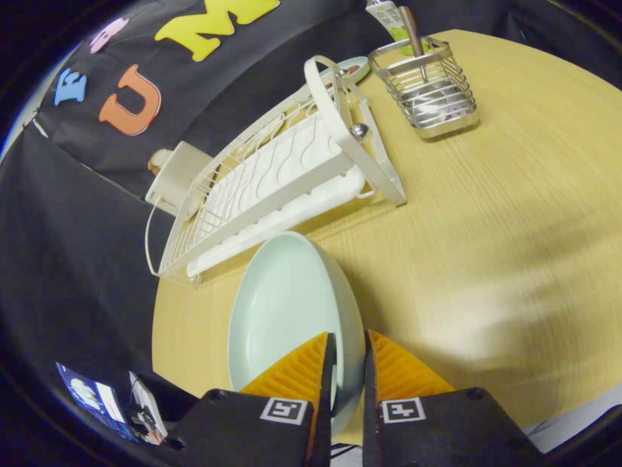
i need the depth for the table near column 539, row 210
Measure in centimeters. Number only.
10.9
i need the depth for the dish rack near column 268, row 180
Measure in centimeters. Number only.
37.8
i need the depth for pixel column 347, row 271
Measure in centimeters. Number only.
20.2
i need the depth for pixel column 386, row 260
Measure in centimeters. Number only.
18.1
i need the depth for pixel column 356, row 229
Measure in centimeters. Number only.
21.8
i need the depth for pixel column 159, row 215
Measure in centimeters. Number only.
95.7
